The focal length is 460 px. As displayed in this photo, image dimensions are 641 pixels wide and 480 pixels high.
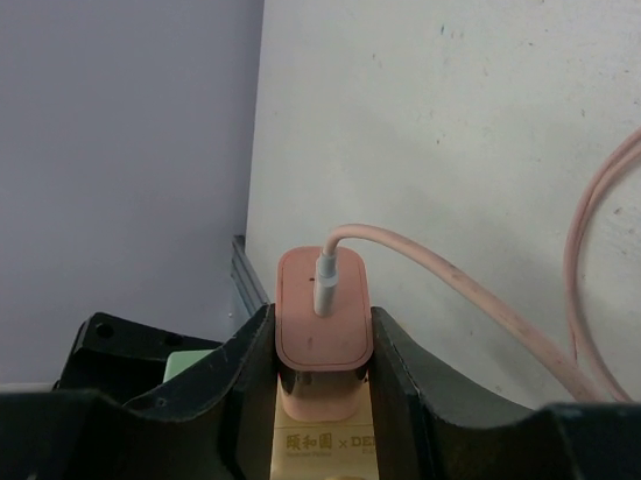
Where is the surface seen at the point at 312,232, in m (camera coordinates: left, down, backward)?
(0.007, -0.007, -0.455)

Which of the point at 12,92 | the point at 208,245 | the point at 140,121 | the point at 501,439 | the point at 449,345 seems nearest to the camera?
the point at 501,439

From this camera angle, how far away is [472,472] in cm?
4.7

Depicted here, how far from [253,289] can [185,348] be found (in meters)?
0.43

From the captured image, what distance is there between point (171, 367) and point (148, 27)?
19.42 inches

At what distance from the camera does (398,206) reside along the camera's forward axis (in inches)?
12.33

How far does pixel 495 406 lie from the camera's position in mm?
38

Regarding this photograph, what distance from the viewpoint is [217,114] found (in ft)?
2.07

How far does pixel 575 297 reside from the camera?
0.19 meters

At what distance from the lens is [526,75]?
0.21 m

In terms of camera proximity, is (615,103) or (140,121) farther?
(140,121)

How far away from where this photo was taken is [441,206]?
271mm

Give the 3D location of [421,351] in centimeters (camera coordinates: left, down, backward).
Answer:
(-2.2, 2.5, -10.0)

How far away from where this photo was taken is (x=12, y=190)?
1.899 feet

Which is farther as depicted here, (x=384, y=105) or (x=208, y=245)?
(x=208, y=245)

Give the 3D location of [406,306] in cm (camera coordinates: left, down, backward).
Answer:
(-5.8, 4.6, -31.0)

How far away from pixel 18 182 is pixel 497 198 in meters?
0.58

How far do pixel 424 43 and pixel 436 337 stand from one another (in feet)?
0.58

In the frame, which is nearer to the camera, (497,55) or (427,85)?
(497,55)

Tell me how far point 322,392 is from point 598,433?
111 millimetres

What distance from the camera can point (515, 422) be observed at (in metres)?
0.04

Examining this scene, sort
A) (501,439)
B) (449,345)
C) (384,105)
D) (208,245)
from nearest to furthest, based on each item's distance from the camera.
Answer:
(501,439), (449,345), (384,105), (208,245)

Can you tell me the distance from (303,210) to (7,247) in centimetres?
42.1
